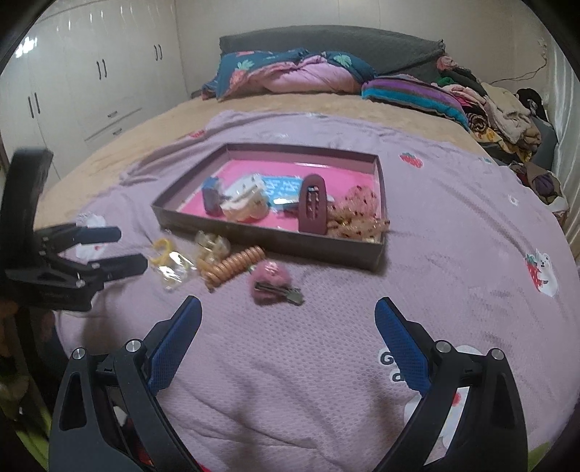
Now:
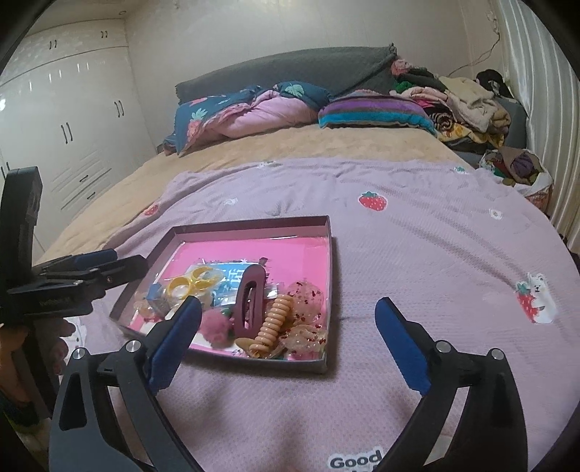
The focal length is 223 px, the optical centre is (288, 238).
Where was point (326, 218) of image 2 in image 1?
[376, 157]
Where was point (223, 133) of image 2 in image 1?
[266, 86]
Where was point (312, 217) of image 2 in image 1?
[363, 154]
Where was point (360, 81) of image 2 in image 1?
[406, 66]
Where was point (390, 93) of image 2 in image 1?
[432, 84]
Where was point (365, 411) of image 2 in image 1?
[410, 307]
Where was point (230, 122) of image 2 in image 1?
[275, 77]
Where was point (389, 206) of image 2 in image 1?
[425, 166]
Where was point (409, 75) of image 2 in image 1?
[453, 72]
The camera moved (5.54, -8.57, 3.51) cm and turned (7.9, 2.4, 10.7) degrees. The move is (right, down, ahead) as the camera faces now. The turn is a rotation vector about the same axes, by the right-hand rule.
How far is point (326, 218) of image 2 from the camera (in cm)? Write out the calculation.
Same point in image 1: (376, 157)
Lens distortion: too large to triangulate
Estimated depth ≈ 34.0 cm
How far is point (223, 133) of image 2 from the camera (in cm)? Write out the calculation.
Same point in image 1: (266, 86)
Lens distortion: too large to triangulate
Estimated depth ≈ 118.6 cm
